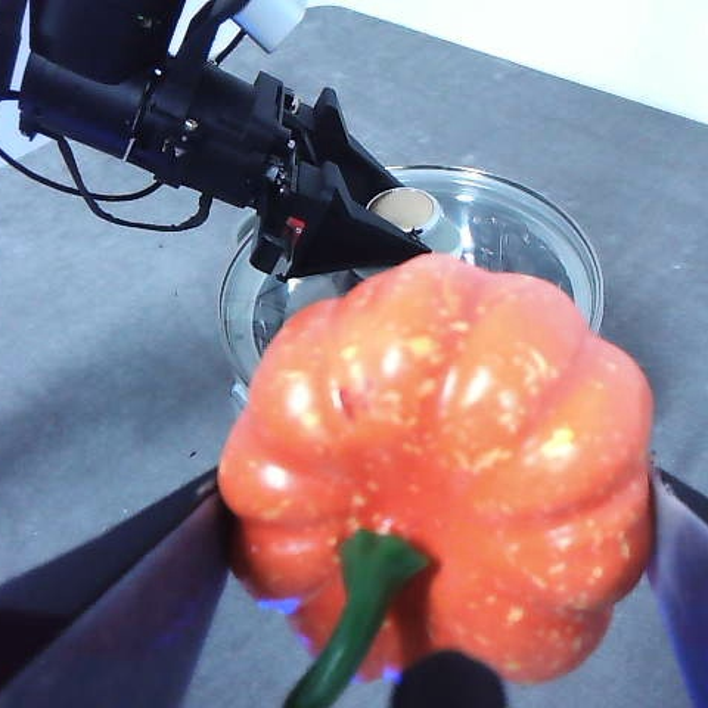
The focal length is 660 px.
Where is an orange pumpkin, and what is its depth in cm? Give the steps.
Pixel: (441, 444)
Endpoints: (220, 462), (648, 472)
Size in the image = √((648 − 220)² + (472 − 462)²) = 428 px
Physical size ≈ 6.8 cm
Depth = focal length × physical size ÷ size in the image = 660 × 6.8 ÷ 428 = 10.5 cm
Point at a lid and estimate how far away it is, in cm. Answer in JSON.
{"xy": [537, 244], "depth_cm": 46.9}
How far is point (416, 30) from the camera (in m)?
0.944
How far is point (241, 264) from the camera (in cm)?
44.5
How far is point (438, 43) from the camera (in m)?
0.915
